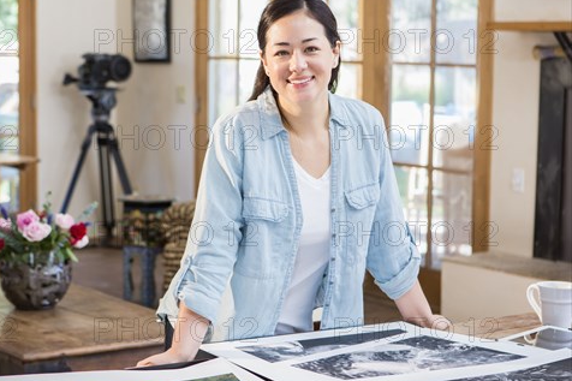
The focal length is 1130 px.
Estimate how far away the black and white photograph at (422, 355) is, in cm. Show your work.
Endpoints: (293, 365), (523, 355)
True size ≈ 37.0 cm
Size in the image = √((523 − 293)² + (365 − 355)²) = 230 px
Depth = focal length × true size / size in the image = 1130 × 37.0 / 230 = 181.8 cm
